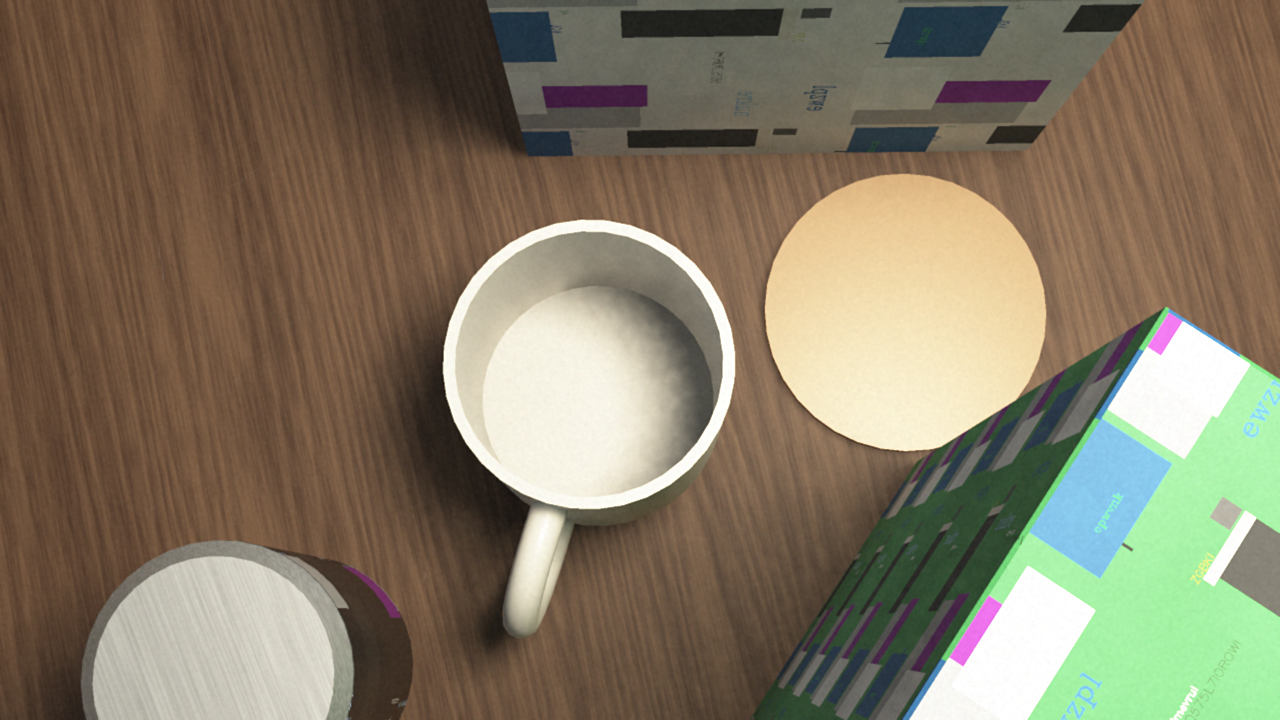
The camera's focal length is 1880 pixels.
Comparing the spot at column 225, row 562 with the spot at column 753, row 95, the object at greater depth is the spot at column 753, row 95.
The camera is separated from the spot at column 916, row 418 by 0.577 m.
The estimated depth of the coaster located at column 904, row 312 from the camera is 0.581 m.
Of the spot at column 970, row 2 and the mug located at column 586, row 385, the one in front from the camera's view is the spot at column 970, row 2.
The z-distance from the camera to the spot at column 631, row 716 is 0.569 m.
Of the two, the spot at column 1007, row 472 and the spot at column 350, row 604, the farther is the spot at column 350, row 604.
